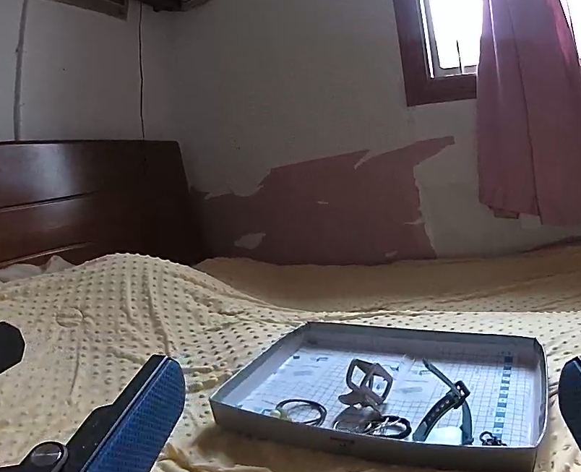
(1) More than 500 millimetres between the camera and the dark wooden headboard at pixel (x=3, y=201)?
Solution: Yep
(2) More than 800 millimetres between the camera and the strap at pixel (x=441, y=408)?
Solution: Nope
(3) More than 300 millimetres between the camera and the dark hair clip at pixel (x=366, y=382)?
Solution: Yep
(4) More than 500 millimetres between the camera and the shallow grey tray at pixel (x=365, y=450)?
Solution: Nope
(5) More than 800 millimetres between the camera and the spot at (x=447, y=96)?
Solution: Yep
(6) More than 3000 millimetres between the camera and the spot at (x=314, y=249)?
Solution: Nope
